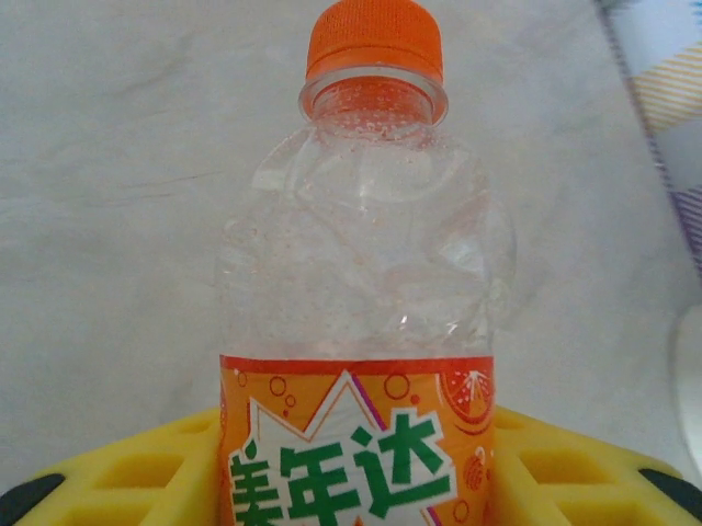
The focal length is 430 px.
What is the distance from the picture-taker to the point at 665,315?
46.2cm

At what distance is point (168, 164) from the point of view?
0.690 ft

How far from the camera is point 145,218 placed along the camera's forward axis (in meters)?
0.20

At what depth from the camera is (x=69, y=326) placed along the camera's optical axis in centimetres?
17.3

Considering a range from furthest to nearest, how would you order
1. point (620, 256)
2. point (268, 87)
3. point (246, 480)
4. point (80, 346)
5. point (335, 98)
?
1. point (620, 256)
2. point (268, 87)
3. point (80, 346)
4. point (335, 98)
5. point (246, 480)

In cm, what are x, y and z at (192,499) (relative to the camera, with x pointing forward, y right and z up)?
(6.0, -2.1, -3.3)

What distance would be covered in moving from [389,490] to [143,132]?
0.21 m

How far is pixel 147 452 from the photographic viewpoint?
2.73 inches

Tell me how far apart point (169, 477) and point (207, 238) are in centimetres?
15.6

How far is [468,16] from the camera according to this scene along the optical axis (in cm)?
38.9

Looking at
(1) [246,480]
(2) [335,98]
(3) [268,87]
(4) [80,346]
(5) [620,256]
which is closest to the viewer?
(1) [246,480]

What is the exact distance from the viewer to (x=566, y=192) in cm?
41.0

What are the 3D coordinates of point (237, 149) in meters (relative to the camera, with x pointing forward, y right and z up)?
(0.232, -0.058, 0.062)

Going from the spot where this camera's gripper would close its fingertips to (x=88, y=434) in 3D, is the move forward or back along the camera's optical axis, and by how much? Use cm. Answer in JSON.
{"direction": "forward", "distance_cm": 7.6}

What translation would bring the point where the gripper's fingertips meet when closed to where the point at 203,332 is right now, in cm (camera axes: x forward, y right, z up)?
(10.8, -6.7, 0.3)

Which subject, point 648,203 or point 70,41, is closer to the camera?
point 70,41

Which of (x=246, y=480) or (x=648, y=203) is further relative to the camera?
(x=648, y=203)

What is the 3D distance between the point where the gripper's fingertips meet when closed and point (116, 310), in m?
0.14

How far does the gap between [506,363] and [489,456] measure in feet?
0.85

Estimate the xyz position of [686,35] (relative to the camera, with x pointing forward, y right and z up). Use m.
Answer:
(0.553, 0.442, 0.296)

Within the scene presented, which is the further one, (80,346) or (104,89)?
(104,89)

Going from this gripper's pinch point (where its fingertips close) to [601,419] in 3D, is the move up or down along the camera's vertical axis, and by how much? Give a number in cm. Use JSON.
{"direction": "down", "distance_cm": 9.4}

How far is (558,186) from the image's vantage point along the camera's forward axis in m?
0.40

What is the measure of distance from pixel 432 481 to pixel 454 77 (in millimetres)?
360

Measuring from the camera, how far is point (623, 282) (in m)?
0.43

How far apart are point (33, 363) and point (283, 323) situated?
0.15 metres

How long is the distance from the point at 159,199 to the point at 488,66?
0.32m
